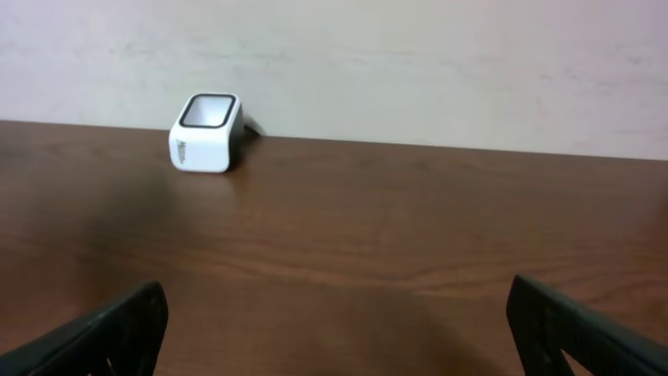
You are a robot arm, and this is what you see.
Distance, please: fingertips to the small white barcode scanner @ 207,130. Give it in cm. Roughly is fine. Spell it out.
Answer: forty-three centimetres
